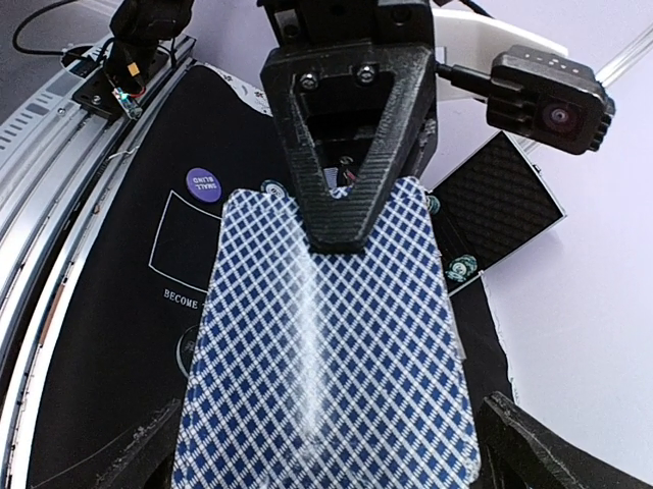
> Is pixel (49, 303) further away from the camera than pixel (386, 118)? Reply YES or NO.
YES
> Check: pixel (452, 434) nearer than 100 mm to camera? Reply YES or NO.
YES
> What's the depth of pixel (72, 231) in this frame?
272 mm
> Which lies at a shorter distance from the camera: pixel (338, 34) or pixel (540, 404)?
Pixel (338, 34)
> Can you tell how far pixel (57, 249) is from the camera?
254 mm
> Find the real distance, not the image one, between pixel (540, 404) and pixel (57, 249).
757 mm
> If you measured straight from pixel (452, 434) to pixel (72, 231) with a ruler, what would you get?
347 mm
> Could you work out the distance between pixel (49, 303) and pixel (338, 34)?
299 mm
